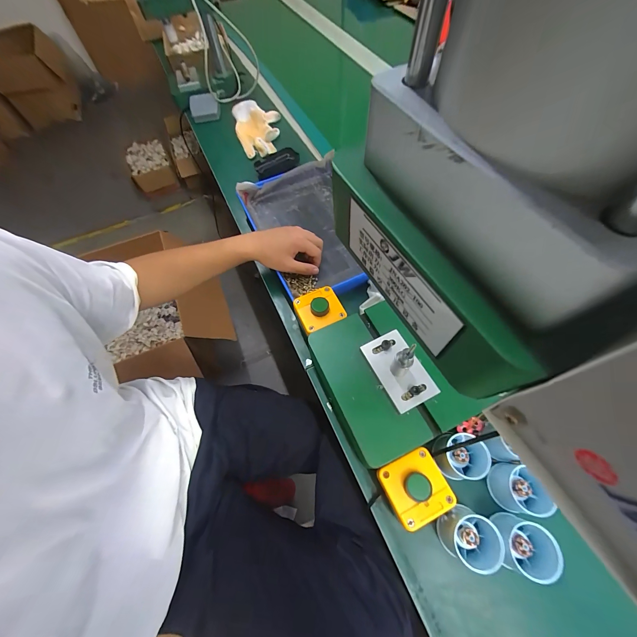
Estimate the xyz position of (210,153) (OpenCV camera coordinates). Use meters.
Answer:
(-0.341, -0.518, 0.880)

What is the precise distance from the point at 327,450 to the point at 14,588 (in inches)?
15.20

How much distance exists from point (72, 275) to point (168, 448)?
0.916 ft

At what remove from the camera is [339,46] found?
3.269 ft

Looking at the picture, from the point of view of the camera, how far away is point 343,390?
1.202ft

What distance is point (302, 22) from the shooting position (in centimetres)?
113.9

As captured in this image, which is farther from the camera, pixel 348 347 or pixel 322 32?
pixel 322 32

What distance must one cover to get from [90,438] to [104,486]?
58 mm

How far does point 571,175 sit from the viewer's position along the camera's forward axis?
0.233ft

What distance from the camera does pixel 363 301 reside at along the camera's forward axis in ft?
1.624

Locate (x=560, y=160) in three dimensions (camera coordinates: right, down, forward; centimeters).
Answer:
(6.1, -4.0, 7.1)

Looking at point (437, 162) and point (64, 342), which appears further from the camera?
point (64, 342)

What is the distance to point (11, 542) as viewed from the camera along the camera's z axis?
0.621 feet

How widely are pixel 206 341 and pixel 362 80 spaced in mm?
1114

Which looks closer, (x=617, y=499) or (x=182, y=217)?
(x=617, y=499)

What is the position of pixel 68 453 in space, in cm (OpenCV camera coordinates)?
(-22.6, 12.2, 25.2)

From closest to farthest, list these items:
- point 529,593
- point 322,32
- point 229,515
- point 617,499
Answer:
point 617,499 → point 529,593 → point 229,515 → point 322,32

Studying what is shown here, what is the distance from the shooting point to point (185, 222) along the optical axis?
183.6 cm

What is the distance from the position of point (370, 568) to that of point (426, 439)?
182mm

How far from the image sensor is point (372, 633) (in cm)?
30.7

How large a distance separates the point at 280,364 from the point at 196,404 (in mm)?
740

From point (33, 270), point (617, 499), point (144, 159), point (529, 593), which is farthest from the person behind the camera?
point (144, 159)

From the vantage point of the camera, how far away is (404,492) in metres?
0.319
